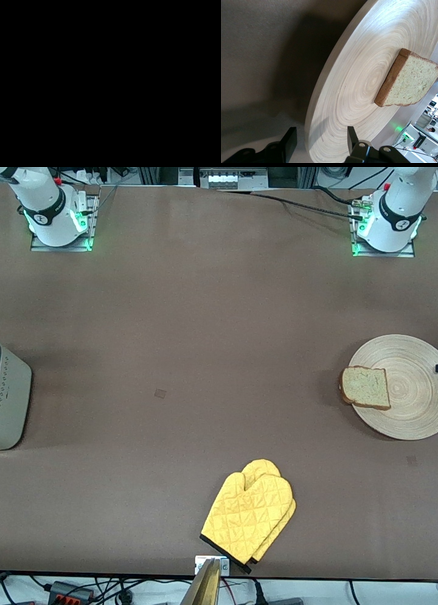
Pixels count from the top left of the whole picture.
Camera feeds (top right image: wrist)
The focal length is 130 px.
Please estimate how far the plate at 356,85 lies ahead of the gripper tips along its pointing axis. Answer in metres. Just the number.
0.035
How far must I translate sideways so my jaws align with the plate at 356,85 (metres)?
0.049 right
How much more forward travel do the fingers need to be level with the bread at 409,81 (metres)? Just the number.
0.098
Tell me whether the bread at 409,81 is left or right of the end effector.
right
